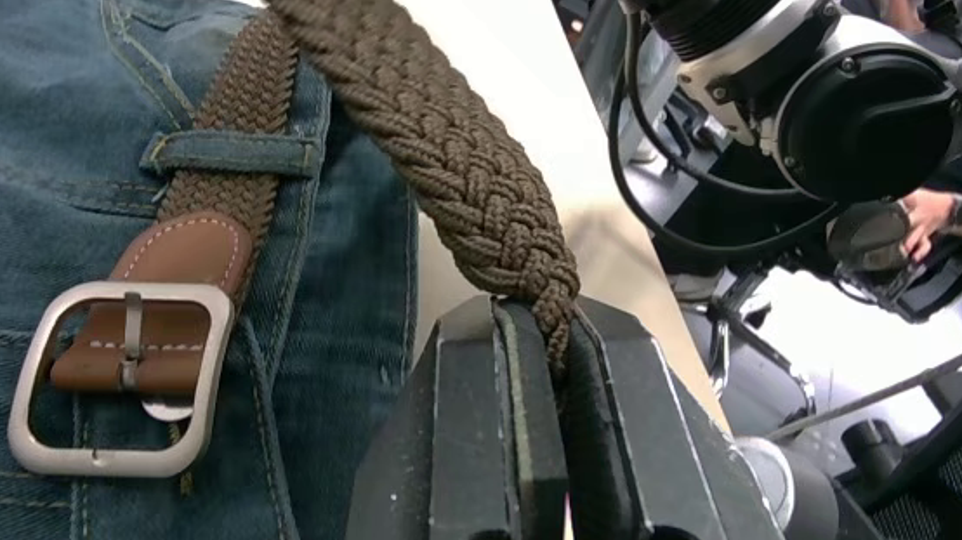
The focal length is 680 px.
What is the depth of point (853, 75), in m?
0.239
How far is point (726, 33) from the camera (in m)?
0.255
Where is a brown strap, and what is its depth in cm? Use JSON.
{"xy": [474, 179], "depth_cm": 8.3}
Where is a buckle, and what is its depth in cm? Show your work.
Position in the image: (32, 452)
Endpoints: (19, 376), (217, 382)
Apparent span = √((217 − 19)² + (382 − 376)²) = 198 px
True span ≈ 4.3 cm
Depth = focal length × true span / apparent span = 680 × 4.3 / 198 = 14.8 cm
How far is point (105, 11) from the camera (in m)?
0.293
